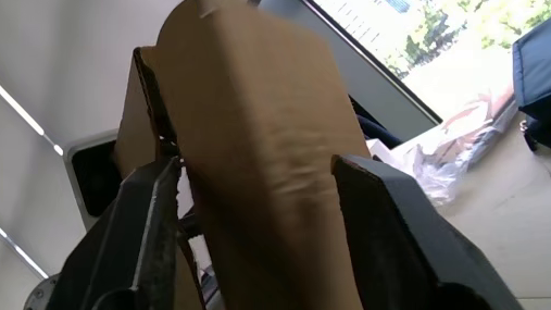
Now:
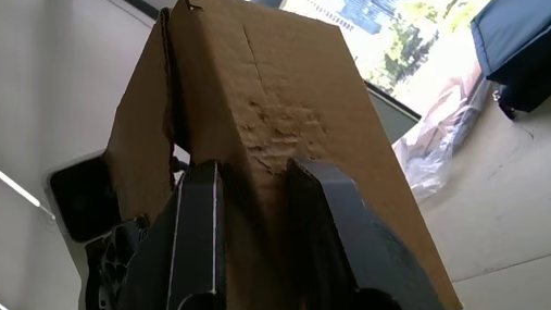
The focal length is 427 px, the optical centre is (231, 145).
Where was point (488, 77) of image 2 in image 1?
[520, 108]
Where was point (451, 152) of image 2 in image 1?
[466, 169]
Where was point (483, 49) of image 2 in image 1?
[520, 77]
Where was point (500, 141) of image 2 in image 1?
[517, 171]
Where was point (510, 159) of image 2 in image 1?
[523, 192]
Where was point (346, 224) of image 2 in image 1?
on the gripper
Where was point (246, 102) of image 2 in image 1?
moved
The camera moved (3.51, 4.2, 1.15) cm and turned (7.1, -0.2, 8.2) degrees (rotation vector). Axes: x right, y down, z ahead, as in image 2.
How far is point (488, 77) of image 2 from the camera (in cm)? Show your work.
In image 1: (520, 108)
Lens distortion: small
Without the rotation = (520, 108) rotated by (-7.1, 0.2, -8.2) degrees = (515, 120)
Parallax in y = 120 − 77 = 43 px
Pixels from centre = 120 − 145 = -25 px
Depth = (focal length × move down − pixels from centre × move ahead) ÷ parallax = (427 × 4.2 − (-25) × 1.15) ÷ 43 = (1793.4 − (-28.75)) ÷ 43 = 1822.15 ÷ 43 = 42.4 cm
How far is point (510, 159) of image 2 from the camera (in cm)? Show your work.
In image 1: (523, 192)
Lens distortion: small
Without the rotation = (523, 192) rotated by (-7.1, 0.2, -8.2) degrees = (537, 203)
Parallax in y = 203 − 159 = 44 px
Pixels from centre = 203 − 145 = 58 px
Depth = (focal length × move down − pixels from centre × move ahead) ÷ parallax = (427 × 4.2 − 58 × 1.15) ÷ 44 = (1793.4 − 66.7) ÷ 44 = 1726.7 ÷ 44 = 39.2 cm
